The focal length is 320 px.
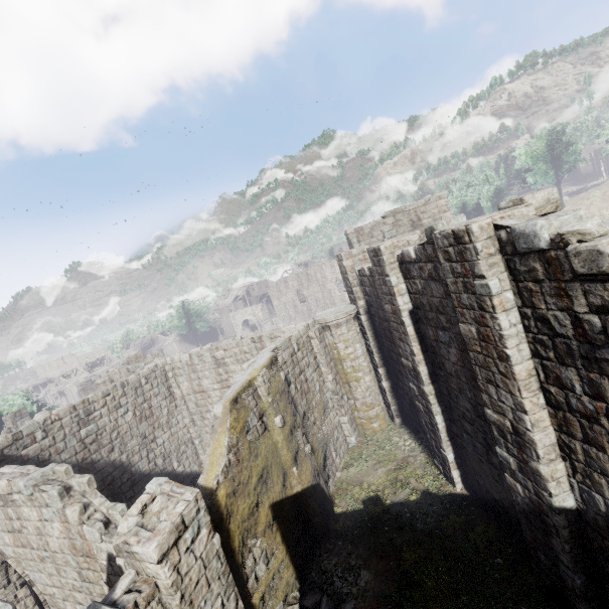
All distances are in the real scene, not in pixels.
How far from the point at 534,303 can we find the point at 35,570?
14230mm

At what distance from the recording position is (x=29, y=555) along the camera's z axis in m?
9.17

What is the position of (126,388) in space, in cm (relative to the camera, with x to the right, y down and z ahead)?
(-911, 428, 1673)

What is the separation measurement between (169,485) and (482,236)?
27.1ft

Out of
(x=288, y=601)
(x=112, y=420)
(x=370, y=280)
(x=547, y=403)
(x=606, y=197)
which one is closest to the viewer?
(x=547, y=403)

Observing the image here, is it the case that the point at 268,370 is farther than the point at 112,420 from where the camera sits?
No

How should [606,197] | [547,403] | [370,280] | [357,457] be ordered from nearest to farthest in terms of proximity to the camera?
[547,403] < [370,280] < [357,457] < [606,197]

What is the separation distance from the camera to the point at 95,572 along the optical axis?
798 cm

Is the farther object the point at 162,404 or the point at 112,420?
the point at 162,404

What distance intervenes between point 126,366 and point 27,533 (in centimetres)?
1326

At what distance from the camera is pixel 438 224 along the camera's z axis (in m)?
7.08

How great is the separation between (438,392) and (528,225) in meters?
6.70

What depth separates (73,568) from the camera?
8363 mm

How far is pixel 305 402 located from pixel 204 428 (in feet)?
30.8

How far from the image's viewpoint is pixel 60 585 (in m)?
8.97

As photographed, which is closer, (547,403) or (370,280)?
(547,403)

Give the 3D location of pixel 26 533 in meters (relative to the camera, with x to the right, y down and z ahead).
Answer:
(-7.50, 6.17, 8.95)

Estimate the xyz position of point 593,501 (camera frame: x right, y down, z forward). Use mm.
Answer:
(5037, 3445, 5574)

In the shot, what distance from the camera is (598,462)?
5174mm

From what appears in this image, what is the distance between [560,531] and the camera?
611 centimetres

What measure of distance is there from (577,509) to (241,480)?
24.1 feet

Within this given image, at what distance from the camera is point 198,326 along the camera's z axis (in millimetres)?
79642

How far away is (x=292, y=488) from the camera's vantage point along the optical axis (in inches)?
419
